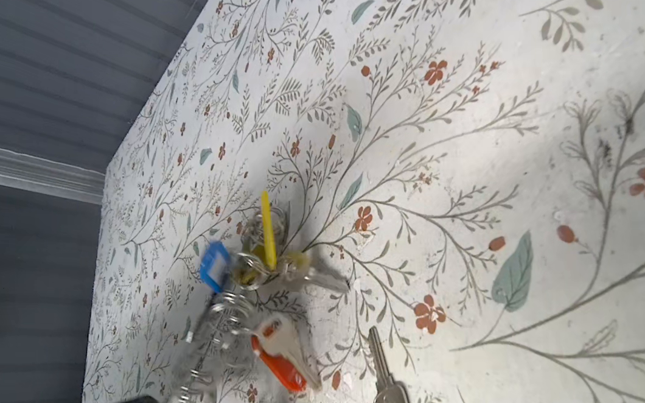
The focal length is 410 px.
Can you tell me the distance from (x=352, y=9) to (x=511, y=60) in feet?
0.501

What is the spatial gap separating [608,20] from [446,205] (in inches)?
3.96

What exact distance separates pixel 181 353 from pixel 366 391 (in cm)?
27.5

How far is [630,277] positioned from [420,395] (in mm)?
109

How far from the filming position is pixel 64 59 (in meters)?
0.700

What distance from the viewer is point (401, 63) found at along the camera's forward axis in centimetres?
25.6

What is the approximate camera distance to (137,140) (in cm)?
74.6

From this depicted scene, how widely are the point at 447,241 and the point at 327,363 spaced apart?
0.367 ft

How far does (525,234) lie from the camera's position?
0.167 meters

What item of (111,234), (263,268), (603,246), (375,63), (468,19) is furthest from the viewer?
(111,234)

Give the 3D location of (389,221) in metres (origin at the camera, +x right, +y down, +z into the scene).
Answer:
(0.040, 0.011, 0.236)

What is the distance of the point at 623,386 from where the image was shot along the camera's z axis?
0.410 feet

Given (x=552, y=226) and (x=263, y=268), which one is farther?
(x=263, y=268)

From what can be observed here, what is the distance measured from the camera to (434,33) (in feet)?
0.782

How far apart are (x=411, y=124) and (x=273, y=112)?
17.1 centimetres

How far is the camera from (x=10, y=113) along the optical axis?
79.0 centimetres

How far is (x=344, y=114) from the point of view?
29.4 centimetres

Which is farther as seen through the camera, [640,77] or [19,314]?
[19,314]

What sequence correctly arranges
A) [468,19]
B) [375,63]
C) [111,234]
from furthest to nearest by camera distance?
[111,234] → [375,63] → [468,19]

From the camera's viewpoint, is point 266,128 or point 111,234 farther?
point 111,234

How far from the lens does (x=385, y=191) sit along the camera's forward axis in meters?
0.245

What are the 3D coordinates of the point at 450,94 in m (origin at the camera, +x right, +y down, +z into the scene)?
(0.070, -0.054, 0.219)

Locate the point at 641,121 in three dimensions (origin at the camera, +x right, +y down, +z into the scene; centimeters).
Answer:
(11.9, -2.8, 14.0)
